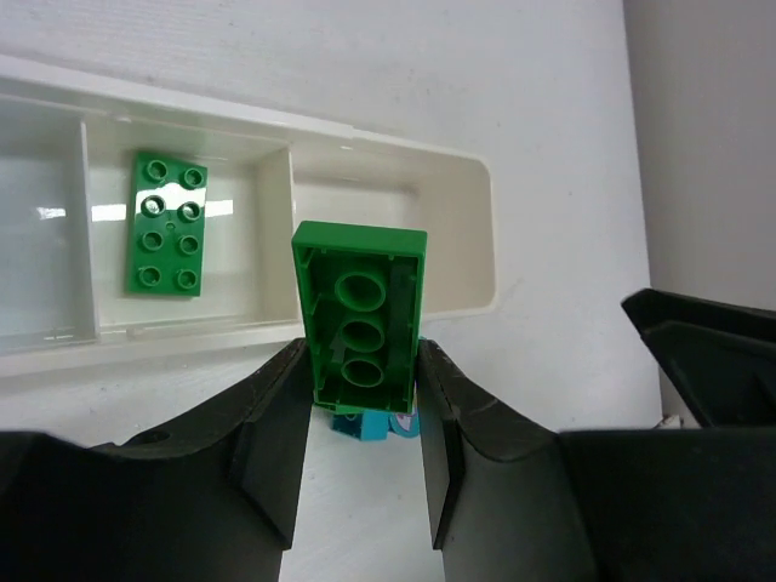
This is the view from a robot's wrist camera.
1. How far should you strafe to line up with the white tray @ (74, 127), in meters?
Left 0.113 m
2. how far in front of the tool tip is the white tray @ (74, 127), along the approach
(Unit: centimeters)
8.1 cm
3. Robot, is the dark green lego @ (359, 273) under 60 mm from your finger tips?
Yes
